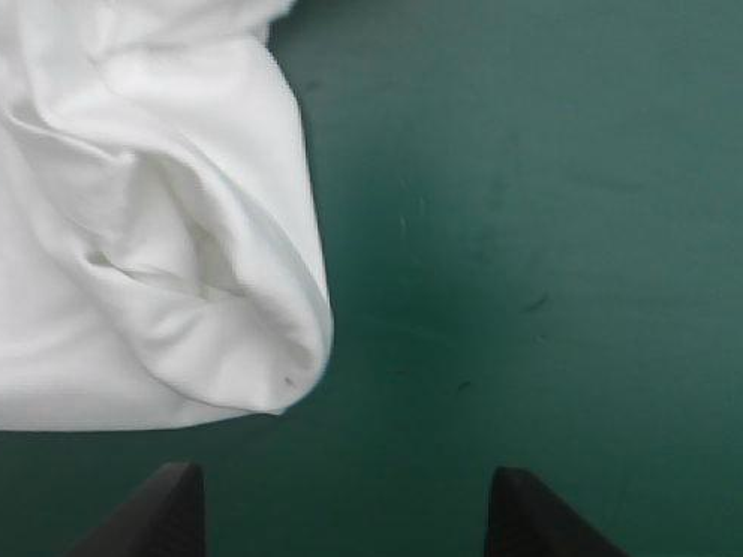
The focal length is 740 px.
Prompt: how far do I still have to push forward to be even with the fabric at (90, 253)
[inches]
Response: about 3.2 inches

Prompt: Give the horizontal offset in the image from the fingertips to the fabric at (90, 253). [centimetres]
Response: left by 6.4 centimetres

